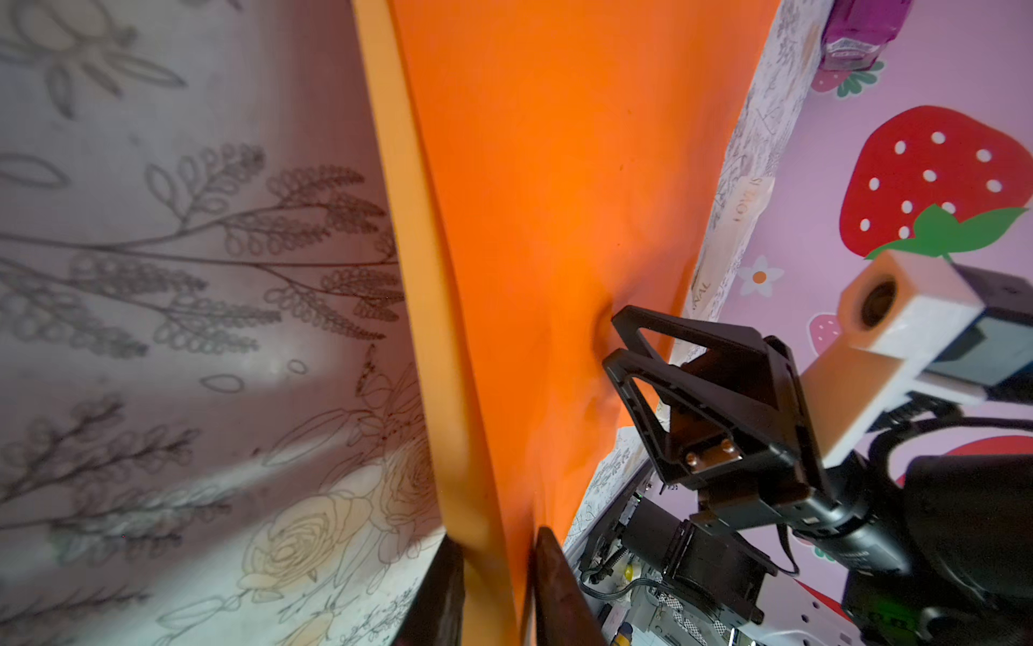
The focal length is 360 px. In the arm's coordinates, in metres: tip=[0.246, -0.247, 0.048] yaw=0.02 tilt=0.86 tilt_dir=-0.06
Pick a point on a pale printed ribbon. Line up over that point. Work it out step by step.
Pale printed ribbon: pixel (743, 206)
Spot straight below the gripper: (404, 464)
Gap right in the image ≈ 0.364 m
Gap up in the image ≈ 0.024 m
Image right, in the arm's axes = (cos(yaw), sin(yaw)) = (cos(0.02), sin(0.02)) = (1.000, 0.020)
Image up, in the arm's axes = (-sin(yaw), cos(yaw)) = (-0.020, 1.000)
Move = gap right × image right + gap up × image up = 0.364 × (1.000, 0.020) + 0.024 × (-0.020, 1.000) = (0.364, 0.031) m
New position = tip + move = (0.246, -0.247) + (0.364, 0.031) = (0.610, -0.216) m
Distance to move = √(0.364² + 0.031²) = 0.365 m
Lined up to begin with (within 0.02 m)? 0.365 ≥ 0.02, so no
